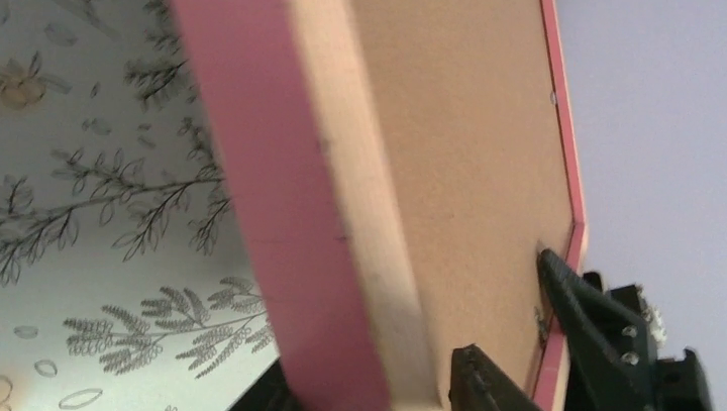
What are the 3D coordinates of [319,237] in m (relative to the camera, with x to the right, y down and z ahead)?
(-0.007, 0.005, 0.071)

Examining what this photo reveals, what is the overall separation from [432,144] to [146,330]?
10.7 cm

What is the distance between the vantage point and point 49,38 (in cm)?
10.8

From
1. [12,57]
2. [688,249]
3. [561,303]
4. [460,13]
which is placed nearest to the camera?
[12,57]

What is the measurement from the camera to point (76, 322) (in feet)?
0.395

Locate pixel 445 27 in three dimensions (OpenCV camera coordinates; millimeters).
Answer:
(30, -65, 159)

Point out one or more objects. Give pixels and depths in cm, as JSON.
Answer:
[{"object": "pink rail", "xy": [278, 172], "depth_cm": 7.0}]

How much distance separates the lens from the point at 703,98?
2.085ft

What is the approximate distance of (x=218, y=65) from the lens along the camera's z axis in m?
0.068

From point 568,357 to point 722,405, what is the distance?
58.8cm

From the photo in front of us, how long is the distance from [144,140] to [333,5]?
90 millimetres

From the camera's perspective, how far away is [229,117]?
70mm

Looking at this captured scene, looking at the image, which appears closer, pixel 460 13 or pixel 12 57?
pixel 12 57

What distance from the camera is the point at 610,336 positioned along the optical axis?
0.221 m

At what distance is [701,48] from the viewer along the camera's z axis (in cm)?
64.2

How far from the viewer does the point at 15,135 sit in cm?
10.4

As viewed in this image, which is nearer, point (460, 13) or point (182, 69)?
point (182, 69)

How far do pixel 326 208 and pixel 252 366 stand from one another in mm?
139
